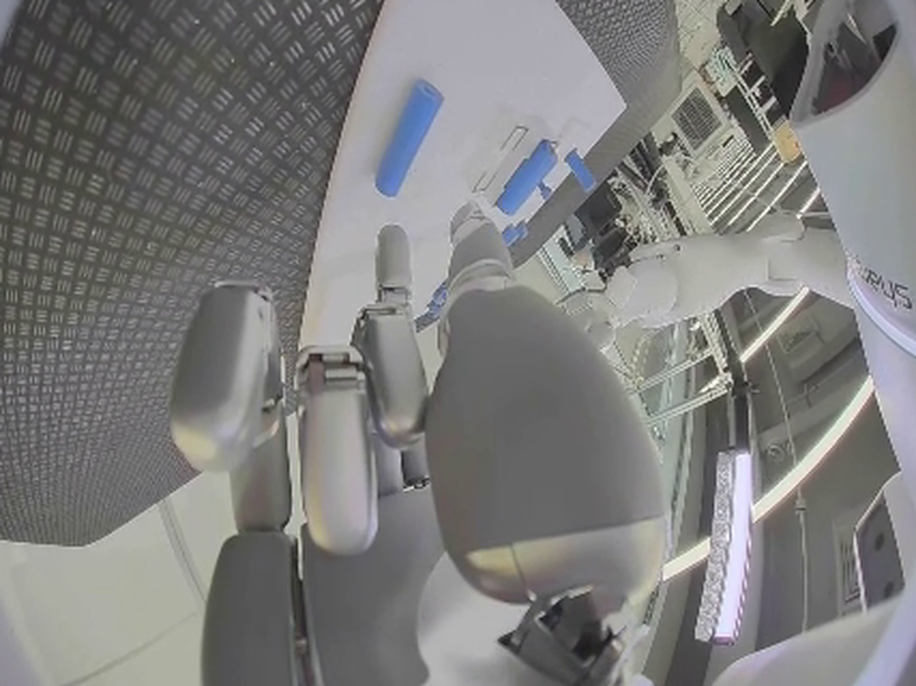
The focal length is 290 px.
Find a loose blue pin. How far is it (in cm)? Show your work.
Location: (408, 138)
Opposite edges: (382, 192), (431, 85)
Size in pixels = √((431 - 382)² + (192 - 85)²) = 118 px
True size ≈ 5.6 cm
Depth = focal length × true size / size in pixels = 290 × 5.6 / 118 = 13.8 cm
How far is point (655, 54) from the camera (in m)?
0.24
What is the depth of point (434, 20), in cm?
10.4
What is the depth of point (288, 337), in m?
0.23
